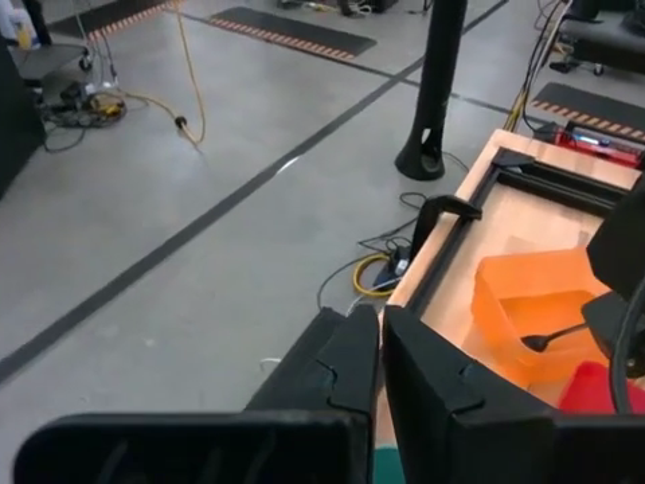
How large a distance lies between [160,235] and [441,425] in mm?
1878

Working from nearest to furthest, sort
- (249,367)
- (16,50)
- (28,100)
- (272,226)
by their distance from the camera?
(249,367) < (272,226) < (28,100) < (16,50)

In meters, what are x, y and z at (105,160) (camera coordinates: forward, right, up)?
(2.197, -1.072, 0.403)

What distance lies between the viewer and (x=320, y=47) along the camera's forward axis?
11.150ft

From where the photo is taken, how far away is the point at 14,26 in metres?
2.718

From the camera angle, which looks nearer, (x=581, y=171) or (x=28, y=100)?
(x=581, y=171)

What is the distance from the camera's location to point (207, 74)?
296.7cm

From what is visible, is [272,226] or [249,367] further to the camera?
[272,226]

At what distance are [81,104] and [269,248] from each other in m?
1.635

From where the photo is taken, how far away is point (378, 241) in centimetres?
181.5

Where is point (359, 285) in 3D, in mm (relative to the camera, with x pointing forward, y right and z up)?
(1606, 139, -161)

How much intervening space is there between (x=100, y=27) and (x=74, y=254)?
2.593 meters

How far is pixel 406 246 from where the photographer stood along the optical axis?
5.569 ft

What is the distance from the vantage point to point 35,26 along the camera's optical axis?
2.819 metres

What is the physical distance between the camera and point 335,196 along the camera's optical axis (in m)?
2.036

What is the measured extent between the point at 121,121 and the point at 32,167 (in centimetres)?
54.0

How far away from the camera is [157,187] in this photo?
2.049 meters
